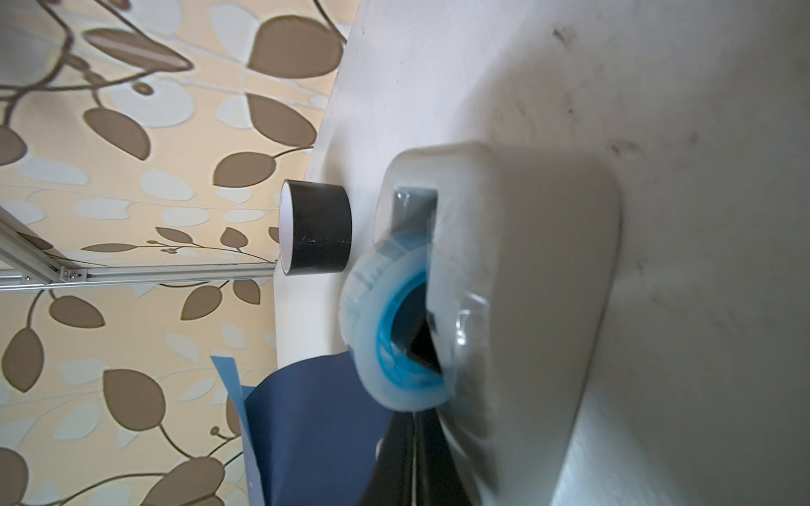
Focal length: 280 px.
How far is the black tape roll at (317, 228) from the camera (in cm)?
24.0
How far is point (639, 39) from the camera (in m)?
0.07
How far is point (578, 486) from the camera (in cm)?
8.8
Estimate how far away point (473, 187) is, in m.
0.06
